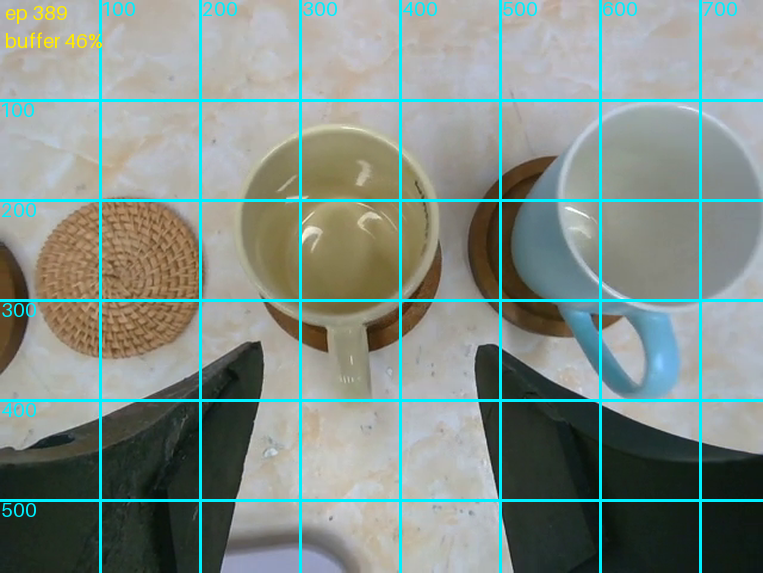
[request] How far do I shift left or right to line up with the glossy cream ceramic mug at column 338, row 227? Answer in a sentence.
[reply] The left/right displacement of the glossy cream ceramic mug at column 338, row 227 relative to the tool tip is 2.1 cm left.
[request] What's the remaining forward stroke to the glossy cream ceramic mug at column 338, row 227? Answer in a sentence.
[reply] In the gripper's forward direction, the gap from the tips to the glossy cream ceramic mug at column 338, row 227 measures 12.4 cm.
